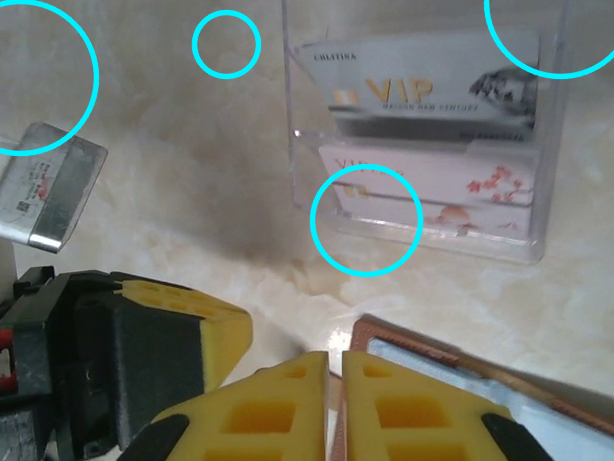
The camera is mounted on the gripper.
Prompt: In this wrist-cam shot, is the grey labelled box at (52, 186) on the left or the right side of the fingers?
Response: left

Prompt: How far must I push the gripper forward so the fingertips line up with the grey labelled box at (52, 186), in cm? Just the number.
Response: 6.1

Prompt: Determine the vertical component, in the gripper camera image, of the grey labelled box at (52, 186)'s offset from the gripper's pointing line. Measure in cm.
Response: up by 2.1

